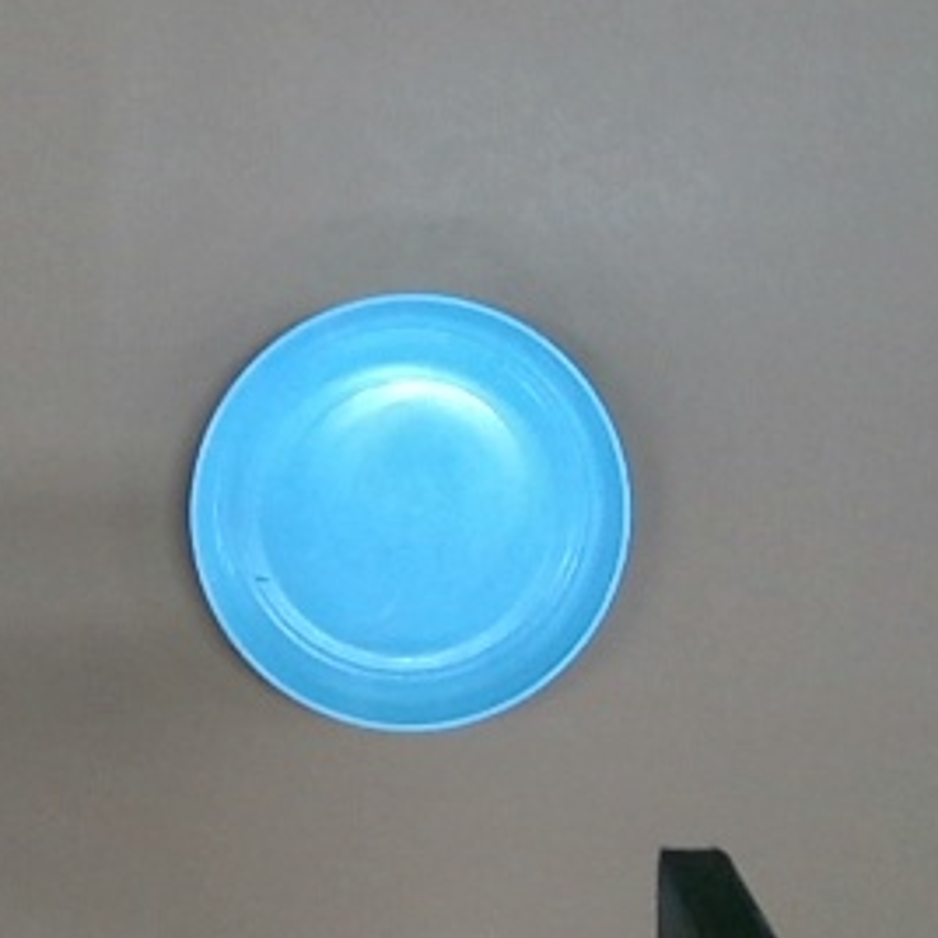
is the blue plate over 9 cm wide
A: Yes B: No
A
Estimate depth: the blue plate.
A: 123.1 cm B: 241.7 cm C: 62.7 cm D: 32.0 cm
C
